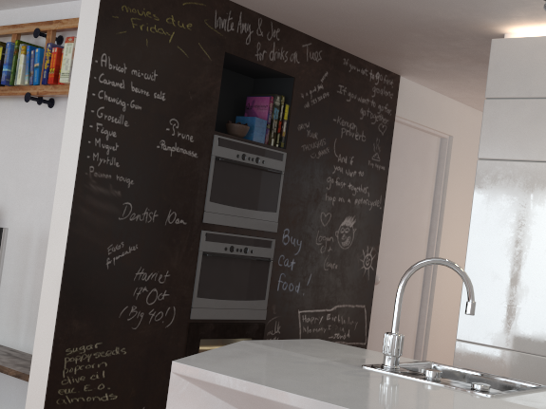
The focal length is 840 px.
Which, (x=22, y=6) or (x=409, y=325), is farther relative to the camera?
(x=409, y=325)

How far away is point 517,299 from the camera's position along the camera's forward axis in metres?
3.97

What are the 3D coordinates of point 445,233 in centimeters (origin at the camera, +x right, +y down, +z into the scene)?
(131, 22, 633)

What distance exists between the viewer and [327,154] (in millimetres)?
5152

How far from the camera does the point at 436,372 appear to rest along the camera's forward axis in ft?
8.79

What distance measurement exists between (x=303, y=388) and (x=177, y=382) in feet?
1.51

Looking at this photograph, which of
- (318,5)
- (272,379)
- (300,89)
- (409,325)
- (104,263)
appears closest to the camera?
(272,379)

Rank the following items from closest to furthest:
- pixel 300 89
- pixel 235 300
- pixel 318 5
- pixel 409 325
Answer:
pixel 318 5 → pixel 235 300 → pixel 300 89 → pixel 409 325

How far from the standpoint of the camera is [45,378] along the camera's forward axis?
3795 millimetres

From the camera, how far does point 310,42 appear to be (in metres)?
4.96

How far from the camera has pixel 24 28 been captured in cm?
495

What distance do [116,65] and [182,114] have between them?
0.46m

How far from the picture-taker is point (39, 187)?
494cm

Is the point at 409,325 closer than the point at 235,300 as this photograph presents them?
No

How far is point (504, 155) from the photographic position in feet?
13.4

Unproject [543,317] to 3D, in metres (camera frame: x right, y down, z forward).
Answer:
(1.27, 0.53, 3.87)

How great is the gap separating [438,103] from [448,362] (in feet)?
6.61

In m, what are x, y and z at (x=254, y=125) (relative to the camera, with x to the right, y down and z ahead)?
(-0.10, -0.44, 4.68)

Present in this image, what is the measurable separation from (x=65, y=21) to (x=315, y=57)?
55.9 inches

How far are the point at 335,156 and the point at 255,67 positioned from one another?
0.82 meters

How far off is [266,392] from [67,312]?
1660mm

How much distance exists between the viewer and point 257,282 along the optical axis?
475 centimetres

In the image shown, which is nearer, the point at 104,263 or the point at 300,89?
the point at 104,263
